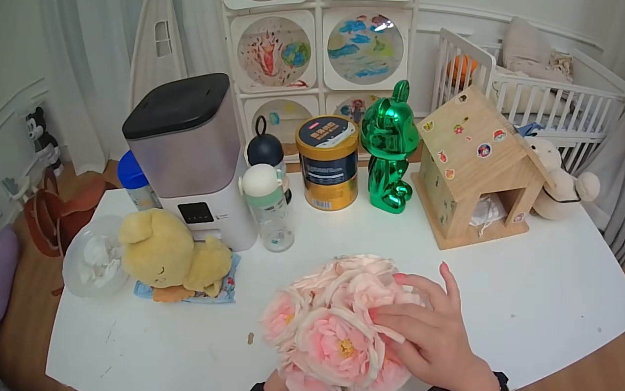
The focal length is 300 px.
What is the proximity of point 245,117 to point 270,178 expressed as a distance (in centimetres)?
142.2

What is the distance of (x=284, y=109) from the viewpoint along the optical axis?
70.62 inches

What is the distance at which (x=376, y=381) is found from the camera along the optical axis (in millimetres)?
258

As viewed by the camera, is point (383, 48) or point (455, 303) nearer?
point (455, 303)

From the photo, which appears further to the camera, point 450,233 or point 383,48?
point 383,48

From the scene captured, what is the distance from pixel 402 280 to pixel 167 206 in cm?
44.7

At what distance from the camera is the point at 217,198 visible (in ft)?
1.714

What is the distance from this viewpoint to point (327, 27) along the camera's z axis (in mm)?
1391

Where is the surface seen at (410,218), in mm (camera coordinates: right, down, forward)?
(213, 51, 638)

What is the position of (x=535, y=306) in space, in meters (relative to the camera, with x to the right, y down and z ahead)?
(0.413, 0.223, 0.434)

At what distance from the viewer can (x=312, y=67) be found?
5.060ft

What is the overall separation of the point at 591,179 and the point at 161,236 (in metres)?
0.871

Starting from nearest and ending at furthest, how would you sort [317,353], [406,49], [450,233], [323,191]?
[317,353] < [450,233] < [323,191] < [406,49]

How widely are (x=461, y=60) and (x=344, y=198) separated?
1121 mm

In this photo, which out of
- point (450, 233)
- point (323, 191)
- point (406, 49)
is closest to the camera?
point (450, 233)

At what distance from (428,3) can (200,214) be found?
145.1 cm

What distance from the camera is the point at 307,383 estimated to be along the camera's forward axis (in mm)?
269

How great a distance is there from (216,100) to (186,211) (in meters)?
0.214

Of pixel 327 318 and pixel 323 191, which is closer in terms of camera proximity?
pixel 327 318

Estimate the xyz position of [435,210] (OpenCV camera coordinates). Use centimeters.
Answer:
(26.3, 3.3, 61.1)

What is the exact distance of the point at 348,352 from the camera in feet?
0.813

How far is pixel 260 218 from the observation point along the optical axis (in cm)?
56.5

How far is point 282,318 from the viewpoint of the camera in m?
0.310
